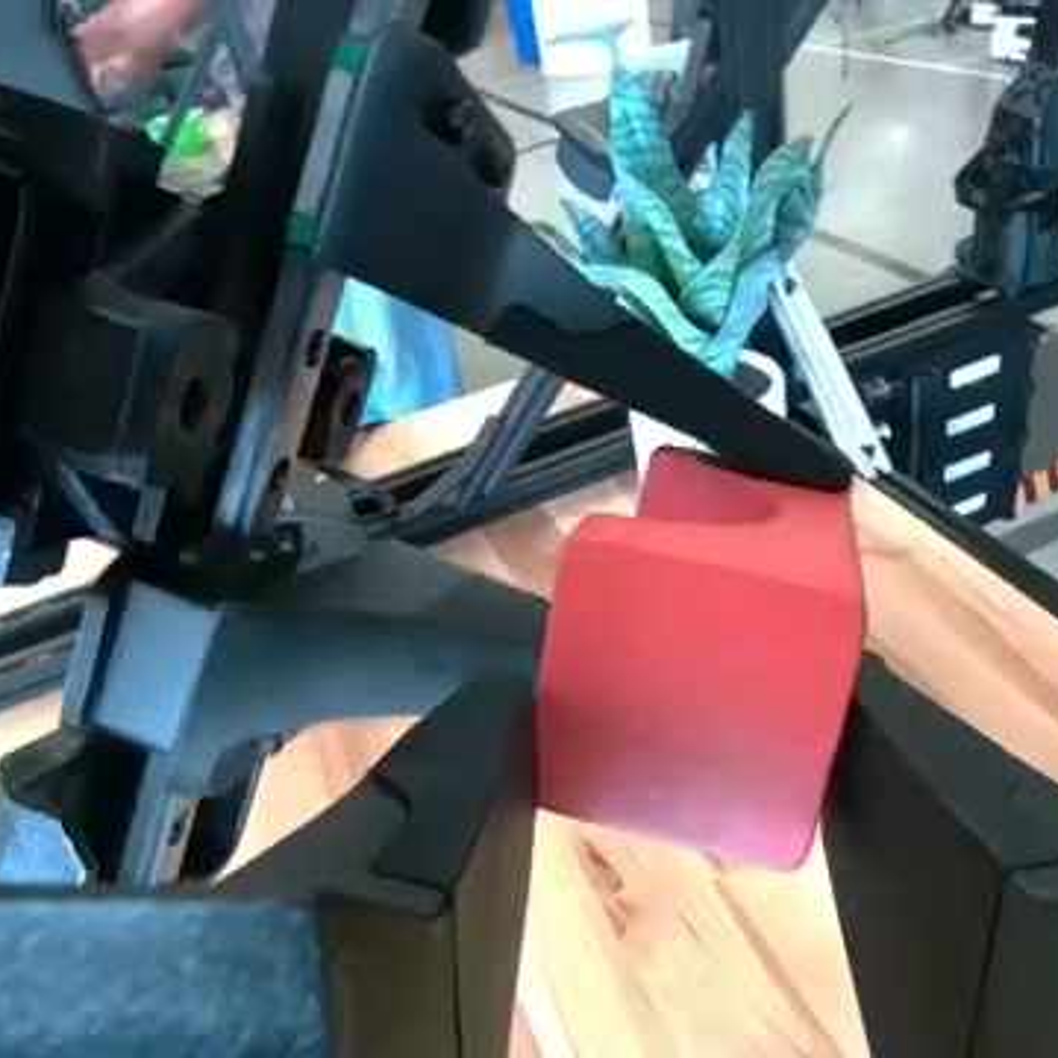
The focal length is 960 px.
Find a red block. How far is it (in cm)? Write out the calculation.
Position in the image: (706, 627)
Edges: (549, 613), (850, 693)
Size in the image = √((850 - 549)² + (693 - 613)²) = 311 px
Physical size ≈ 2.9 cm
Depth = focal length · physical size / size in the image = 960 · 2.9 / 311 = 9.0 cm
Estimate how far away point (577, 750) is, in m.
0.092
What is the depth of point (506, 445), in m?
0.624
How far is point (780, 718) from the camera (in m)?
0.089
